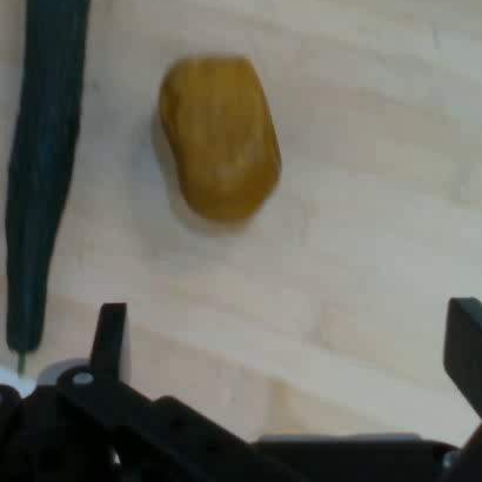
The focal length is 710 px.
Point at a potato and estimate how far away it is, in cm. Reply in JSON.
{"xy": [220, 135], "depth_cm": 35.5}
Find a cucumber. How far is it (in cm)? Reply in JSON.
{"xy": [47, 118], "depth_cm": 38.3}
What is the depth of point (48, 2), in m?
0.393
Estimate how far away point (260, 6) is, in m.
0.432
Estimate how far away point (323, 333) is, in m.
0.380
